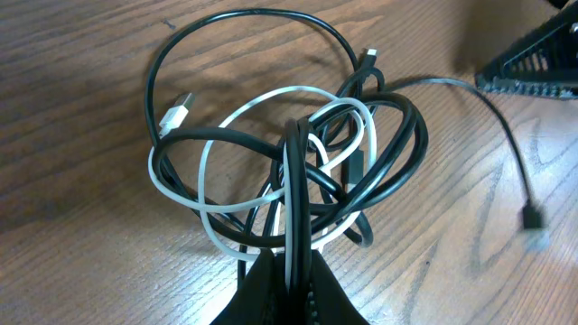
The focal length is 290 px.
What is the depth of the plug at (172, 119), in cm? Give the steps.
True span: about 3.6 cm
Edge pixels: (160, 137), (191, 93)
Apparent span = sqrt((191 - 160)^2 + (137 - 93)^2) = 54 px
Depth = focal length * true span / apparent span = 290 * 3.6 / 54 = 19.3 cm
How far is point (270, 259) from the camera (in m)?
0.084
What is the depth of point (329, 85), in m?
0.233
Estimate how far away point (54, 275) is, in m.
0.156
